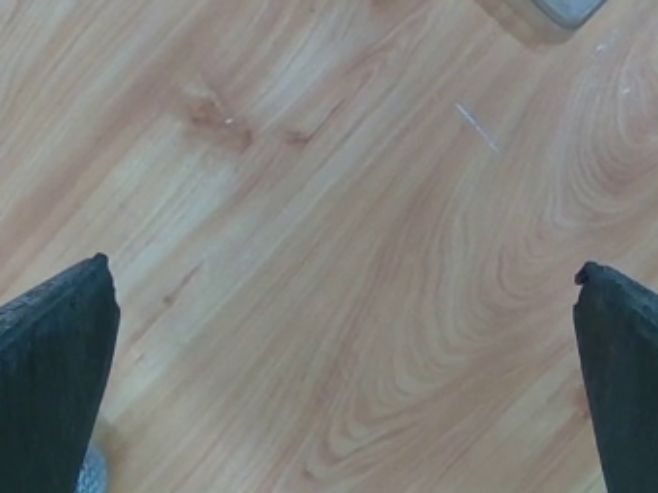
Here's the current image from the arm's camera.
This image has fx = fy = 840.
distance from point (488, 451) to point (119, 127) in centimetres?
18 centimeters
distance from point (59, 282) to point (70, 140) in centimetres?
20 centimeters
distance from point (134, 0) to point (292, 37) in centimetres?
6 centimeters
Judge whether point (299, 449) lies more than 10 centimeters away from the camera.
yes
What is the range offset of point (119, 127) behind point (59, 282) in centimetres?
19 centimeters
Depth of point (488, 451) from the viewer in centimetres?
31 centimeters
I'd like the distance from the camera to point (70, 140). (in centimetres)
32 centimeters
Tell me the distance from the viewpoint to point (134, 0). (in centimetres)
32 centimeters
